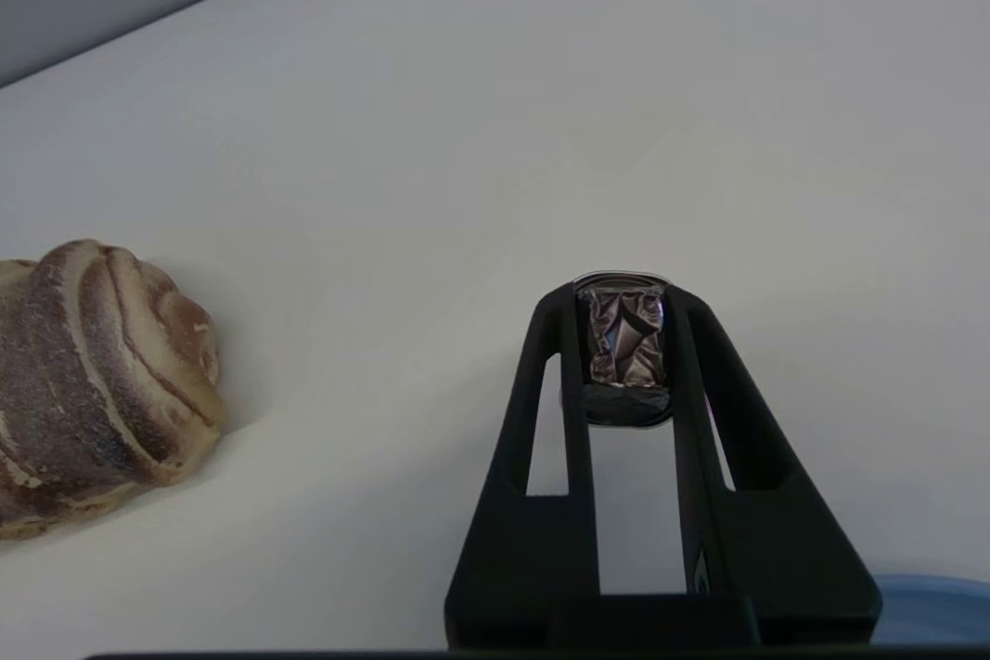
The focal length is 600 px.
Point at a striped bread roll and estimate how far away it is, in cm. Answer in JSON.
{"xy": [83, 386], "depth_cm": 14.1}
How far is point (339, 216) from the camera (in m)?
0.18
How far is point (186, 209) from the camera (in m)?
0.19
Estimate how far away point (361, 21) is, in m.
0.19
